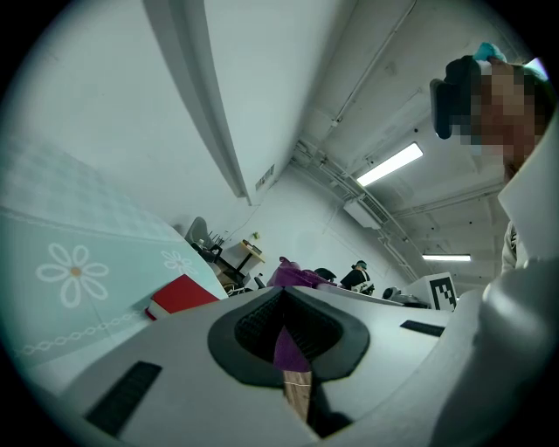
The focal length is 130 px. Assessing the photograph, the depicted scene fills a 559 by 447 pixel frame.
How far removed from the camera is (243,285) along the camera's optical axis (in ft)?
5.228

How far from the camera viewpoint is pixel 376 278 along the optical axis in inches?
122.43

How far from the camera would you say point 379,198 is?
2678 millimetres

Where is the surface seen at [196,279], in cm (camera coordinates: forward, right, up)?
(42.5, -31.4, -21.9)

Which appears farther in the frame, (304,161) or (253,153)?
(304,161)

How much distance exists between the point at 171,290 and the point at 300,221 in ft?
9.398

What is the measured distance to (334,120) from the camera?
150.3cm

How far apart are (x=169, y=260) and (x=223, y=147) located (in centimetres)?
107.8

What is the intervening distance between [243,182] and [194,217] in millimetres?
775

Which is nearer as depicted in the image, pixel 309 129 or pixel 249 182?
pixel 249 182

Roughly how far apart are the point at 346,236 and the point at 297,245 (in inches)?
52.15

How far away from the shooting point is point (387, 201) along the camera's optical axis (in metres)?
2.558

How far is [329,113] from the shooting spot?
1.563m

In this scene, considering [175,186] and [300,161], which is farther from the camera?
[300,161]

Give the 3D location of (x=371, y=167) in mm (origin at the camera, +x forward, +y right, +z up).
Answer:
(1874, 1532, 918)

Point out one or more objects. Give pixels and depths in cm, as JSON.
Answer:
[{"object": "cloth", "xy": [297, 274], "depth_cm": 14.0}, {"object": "book", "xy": [183, 295], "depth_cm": 25.2}]

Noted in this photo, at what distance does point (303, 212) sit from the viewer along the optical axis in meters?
3.050

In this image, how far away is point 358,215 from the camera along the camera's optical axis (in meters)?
2.865
